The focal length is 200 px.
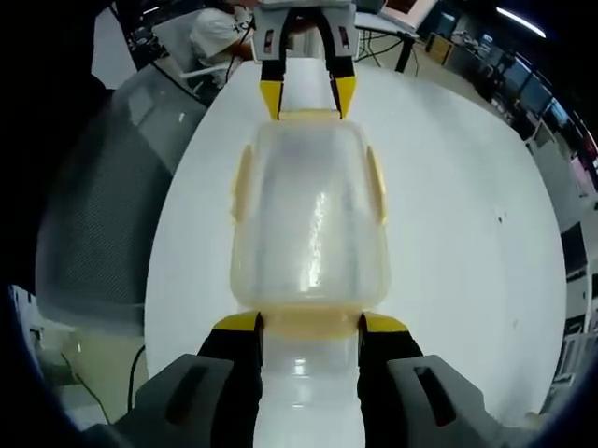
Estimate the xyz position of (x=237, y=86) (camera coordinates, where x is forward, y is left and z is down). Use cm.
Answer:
(35.4, 15.9, -32.8)

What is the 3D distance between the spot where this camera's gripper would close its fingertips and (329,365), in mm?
104

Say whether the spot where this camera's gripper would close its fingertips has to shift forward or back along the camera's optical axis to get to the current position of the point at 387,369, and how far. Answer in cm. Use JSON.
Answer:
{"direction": "back", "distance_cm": 7.3}

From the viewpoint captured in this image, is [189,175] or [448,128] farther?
[448,128]

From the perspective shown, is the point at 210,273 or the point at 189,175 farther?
the point at 189,175

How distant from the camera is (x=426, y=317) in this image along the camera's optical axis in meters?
0.191

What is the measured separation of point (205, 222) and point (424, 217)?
0.959ft

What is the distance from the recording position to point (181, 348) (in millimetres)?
172

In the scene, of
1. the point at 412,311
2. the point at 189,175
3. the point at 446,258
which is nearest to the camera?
the point at 412,311

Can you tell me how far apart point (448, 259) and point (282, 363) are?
244mm

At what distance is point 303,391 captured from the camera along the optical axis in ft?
0.532

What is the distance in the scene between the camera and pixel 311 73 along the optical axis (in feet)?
1.236

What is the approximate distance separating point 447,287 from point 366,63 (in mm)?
619

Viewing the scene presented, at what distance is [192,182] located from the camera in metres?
0.254

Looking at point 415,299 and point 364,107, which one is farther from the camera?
point 364,107

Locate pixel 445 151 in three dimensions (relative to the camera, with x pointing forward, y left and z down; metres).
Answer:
(0.293, -0.267, -0.146)

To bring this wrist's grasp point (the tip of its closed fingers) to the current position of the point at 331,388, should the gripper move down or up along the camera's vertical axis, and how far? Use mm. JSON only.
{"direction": "down", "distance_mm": 122}

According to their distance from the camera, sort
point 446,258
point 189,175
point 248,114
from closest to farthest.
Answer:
1. point 446,258
2. point 189,175
3. point 248,114

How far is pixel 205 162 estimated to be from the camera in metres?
0.266

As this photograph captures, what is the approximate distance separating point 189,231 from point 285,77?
40.0 cm

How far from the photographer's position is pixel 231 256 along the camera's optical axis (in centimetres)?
21.6

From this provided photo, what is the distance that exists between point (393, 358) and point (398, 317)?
15.8cm

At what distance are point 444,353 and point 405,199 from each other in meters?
0.221

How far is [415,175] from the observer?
0.264 metres

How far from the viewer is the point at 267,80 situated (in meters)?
0.146

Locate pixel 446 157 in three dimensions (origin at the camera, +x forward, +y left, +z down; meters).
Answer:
(0.287, -0.262, -0.132)

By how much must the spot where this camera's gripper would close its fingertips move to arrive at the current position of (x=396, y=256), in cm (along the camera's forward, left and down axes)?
(9.2, -9.7, -2.1)
